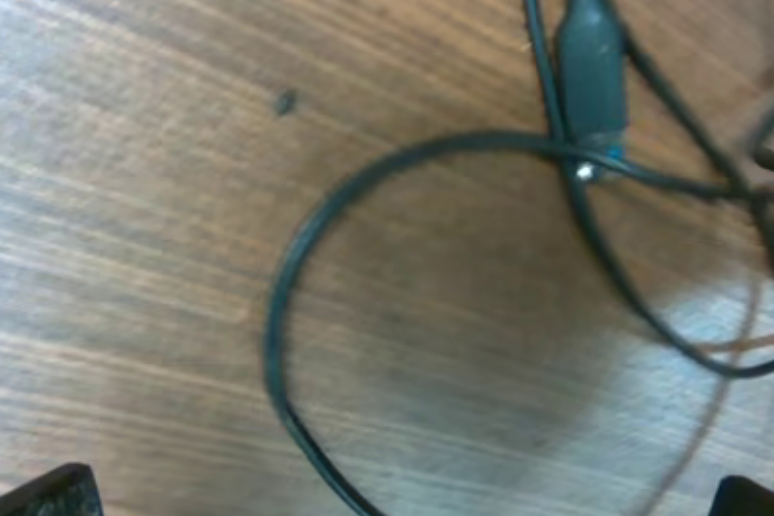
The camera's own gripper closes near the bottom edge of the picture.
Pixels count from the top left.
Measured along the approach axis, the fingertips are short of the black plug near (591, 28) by 8.9 cm.
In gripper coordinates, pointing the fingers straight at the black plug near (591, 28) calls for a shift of 4.3 cm right and 6.0 cm up.
